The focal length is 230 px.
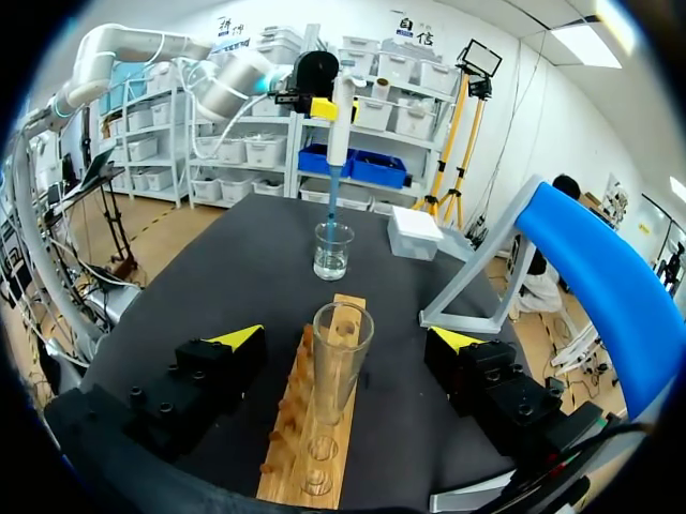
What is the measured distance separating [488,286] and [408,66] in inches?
64.60

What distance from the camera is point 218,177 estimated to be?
2074 millimetres

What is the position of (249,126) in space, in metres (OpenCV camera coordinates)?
(-1.038, -1.299, 1.967)

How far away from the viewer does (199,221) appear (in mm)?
1859

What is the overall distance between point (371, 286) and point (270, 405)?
0.260 meters

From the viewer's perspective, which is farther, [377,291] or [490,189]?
[490,189]

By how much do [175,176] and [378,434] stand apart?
269.0cm

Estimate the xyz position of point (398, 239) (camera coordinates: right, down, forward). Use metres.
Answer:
(0.107, -0.023, 0.472)

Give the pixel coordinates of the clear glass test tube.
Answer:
(341,365)

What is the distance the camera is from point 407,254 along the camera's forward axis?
489mm

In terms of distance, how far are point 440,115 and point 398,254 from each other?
1843mm

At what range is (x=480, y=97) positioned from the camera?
50.74 inches

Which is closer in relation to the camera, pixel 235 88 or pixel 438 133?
pixel 235 88

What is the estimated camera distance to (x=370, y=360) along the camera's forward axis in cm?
27.4

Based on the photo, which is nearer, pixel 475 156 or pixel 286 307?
pixel 286 307

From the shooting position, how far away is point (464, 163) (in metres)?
1.639

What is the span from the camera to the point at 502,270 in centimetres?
203.0

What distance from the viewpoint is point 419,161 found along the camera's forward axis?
6.843 feet
